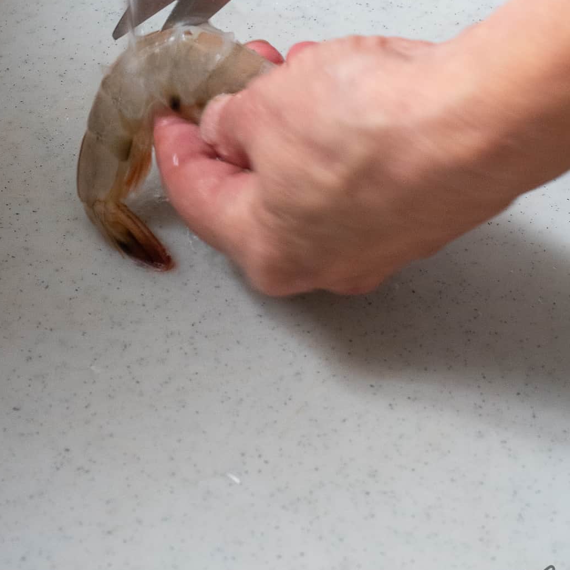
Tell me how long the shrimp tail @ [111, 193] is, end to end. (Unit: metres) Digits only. 0.047
